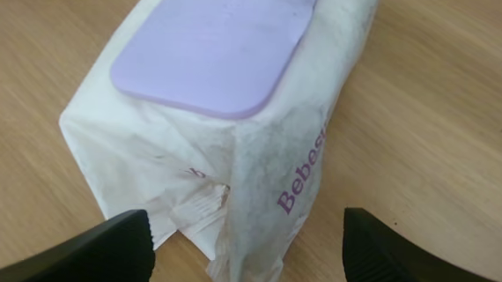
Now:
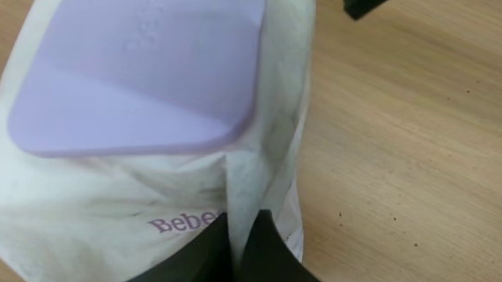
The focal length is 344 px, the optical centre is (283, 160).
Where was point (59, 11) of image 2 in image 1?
out of view
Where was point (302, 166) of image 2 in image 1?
[326, 160]
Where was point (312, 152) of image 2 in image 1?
[338, 150]
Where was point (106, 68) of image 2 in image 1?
[185, 40]
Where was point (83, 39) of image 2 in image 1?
[176, 18]
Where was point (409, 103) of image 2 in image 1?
[440, 129]
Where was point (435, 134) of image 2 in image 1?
[457, 161]
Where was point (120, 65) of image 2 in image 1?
[195, 40]
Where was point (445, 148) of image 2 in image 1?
[463, 175]
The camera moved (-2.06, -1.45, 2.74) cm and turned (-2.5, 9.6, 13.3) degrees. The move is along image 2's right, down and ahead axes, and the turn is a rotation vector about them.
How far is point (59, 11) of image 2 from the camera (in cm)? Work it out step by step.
Same point in image 1: out of view, so can't triangulate
Estimated depth ≈ 12.0 cm
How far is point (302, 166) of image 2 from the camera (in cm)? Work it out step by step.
Same point in image 1: (326, 160)
Lens distortion: small
Without the rotation = (326, 160) rotated by (2.5, -9.6, -13.3) degrees = (266, 142)
Disparity in x = 266 - 302 = -36 px
Pixels from centre = 266 - 283 = -17 px
Depth = (focal length × move right - pixels from centre × move ahead) / disparity = (344 × (-2.06) - (-17) × 2.74) / (-36) = (-708.64 - (-46.58)) / (-36) = -662.06 / (-36) = 18.4 cm
